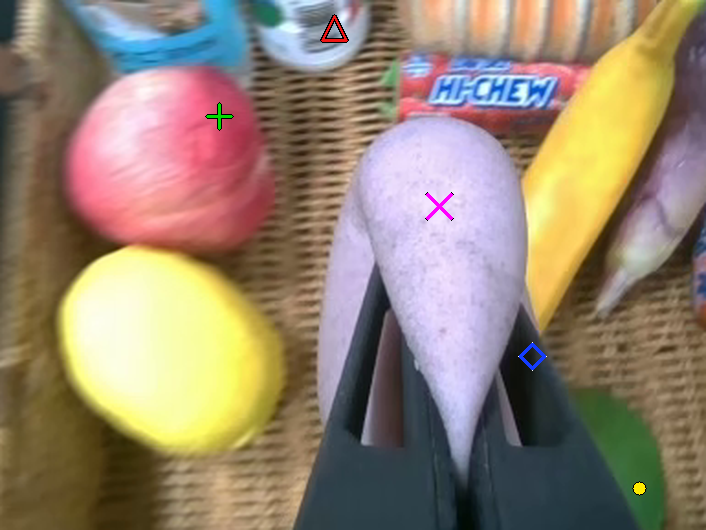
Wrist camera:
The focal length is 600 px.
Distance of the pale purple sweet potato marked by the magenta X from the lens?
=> Close to 9cm.
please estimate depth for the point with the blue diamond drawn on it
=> Looks like 9cm.
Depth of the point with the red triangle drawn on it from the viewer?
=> About 25cm from the camera.
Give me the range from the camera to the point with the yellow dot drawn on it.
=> It's roughly 17cm from the lens.
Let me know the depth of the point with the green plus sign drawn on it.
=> The camera is 20cm from the point with the green plus sign drawn on it.
